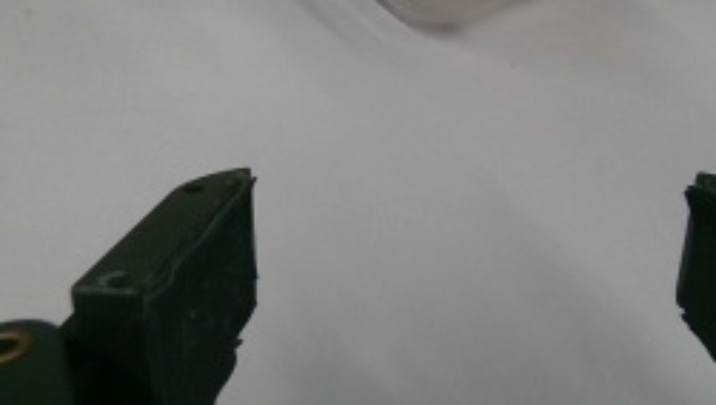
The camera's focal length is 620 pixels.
The actual distance between the point at (389, 92) and the point at (206, 9) is close to 80 millimeters.
Looking through the camera, the point at (112, 44) is about 225 millimeters away.
The point at (389, 92) appears at a camera distance of 221 millimeters.
Seen from the camera, the point at (666, 360) lies at a depth of 166 millimeters.
The distance from the camera to the point at (9, 189) is 185 millimeters.
